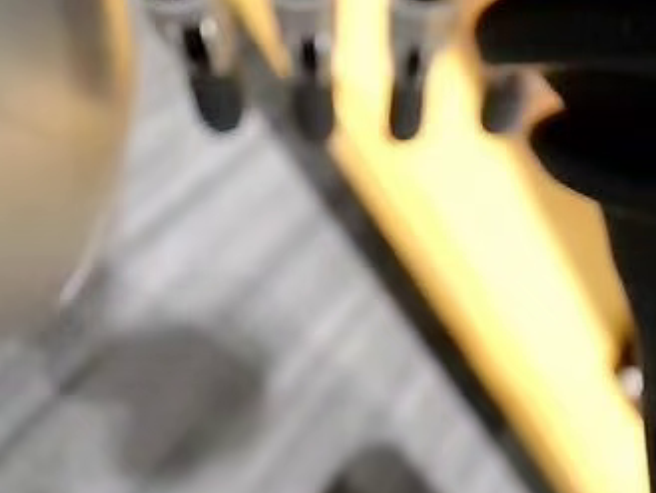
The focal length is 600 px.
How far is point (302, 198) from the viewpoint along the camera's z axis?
0.724m

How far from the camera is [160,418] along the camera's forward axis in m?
0.618

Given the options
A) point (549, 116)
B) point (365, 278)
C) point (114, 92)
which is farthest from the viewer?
point (365, 278)

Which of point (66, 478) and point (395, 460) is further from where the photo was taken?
point (395, 460)

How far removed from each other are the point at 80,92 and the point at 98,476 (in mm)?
571

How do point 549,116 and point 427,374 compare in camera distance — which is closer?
point 549,116

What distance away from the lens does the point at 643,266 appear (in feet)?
0.249

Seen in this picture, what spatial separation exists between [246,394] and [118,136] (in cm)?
58.6

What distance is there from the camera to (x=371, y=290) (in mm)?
787

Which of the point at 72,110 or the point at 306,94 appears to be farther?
the point at 306,94

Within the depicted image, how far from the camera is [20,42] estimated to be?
81 millimetres

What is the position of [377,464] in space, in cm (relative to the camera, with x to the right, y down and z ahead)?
(6.7, 28.6, 78.7)

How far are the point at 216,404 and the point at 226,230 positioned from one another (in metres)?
0.190

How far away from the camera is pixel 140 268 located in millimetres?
609

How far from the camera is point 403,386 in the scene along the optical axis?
816 mm

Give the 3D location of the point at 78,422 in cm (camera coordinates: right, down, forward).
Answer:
(-23.5, 16.6, 57.0)

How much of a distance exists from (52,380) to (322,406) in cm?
31.5

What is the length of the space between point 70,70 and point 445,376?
0.827 m

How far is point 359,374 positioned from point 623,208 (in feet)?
2.383

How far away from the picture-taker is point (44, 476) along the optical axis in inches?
21.73

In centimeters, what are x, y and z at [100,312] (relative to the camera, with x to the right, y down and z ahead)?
(-21.9, 6.4, 58.5)

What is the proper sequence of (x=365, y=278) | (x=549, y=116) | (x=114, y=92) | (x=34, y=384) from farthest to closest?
(x=365, y=278), (x=34, y=384), (x=114, y=92), (x=549, y=116)

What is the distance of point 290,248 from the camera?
2.344 ft
